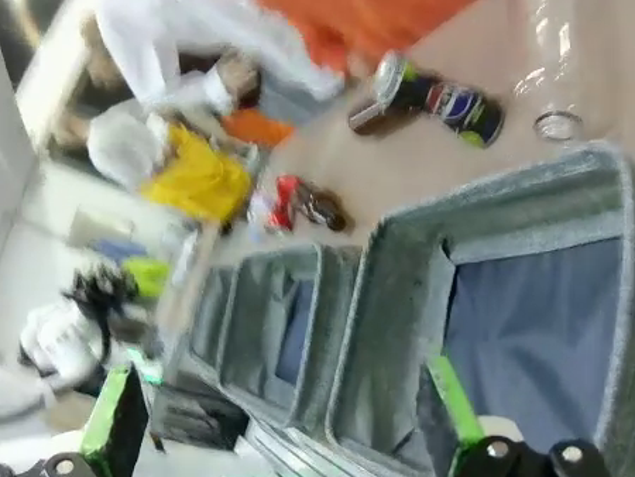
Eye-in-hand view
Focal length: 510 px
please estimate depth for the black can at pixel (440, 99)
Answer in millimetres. roughly 486 mm
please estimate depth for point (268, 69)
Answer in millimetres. roughly 1271 mm
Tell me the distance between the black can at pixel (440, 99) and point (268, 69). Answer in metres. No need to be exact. roughly 0.87 m
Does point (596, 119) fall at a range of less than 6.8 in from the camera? no
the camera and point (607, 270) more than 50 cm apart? no
